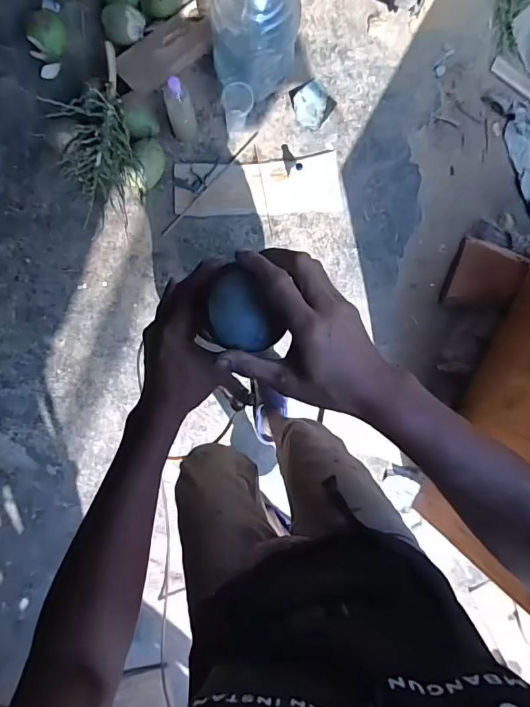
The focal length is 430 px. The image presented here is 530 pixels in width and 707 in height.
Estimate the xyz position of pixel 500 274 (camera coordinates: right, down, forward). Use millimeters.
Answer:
(750, -258, 1416)

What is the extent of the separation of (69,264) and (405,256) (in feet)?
3.507

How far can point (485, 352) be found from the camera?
145.4 cm

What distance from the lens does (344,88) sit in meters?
1.318

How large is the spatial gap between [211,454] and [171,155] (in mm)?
938

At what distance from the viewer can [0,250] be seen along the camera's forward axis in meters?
1.278

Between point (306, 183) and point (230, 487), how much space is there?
0.960 meters

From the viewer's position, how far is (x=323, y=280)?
0.367m

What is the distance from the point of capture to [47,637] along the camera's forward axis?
382 millimetres

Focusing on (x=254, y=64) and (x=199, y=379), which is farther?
(x=254, y=64)

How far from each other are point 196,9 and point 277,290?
4.337 feet

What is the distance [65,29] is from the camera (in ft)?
3.901

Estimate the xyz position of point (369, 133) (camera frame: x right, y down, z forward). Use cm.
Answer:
(32.6, -69.6, 133.8)

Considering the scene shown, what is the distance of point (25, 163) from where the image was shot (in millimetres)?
1257

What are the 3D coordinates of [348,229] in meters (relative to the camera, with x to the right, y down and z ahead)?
(0.261, -0.397, 1.369)

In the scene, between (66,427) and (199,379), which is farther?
(66,427)

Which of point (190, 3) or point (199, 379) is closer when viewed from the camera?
point (199, 379)

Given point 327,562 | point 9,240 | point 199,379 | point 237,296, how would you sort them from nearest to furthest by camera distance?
point 237,296, point 199,379, point 327,562, point 9,240

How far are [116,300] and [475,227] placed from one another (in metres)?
1.222

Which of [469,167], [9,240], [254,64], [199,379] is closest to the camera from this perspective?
[199,379]

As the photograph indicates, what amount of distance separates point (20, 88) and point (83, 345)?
793 mm

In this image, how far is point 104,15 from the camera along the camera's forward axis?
1.195 m

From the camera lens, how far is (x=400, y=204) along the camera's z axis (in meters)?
1.394
